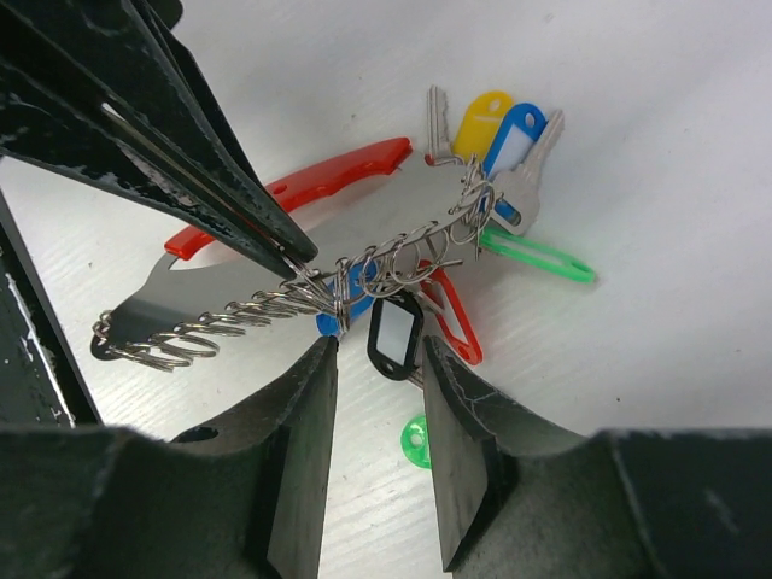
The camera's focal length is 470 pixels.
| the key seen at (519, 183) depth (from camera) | 18.5 cm |
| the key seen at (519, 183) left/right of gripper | Right |
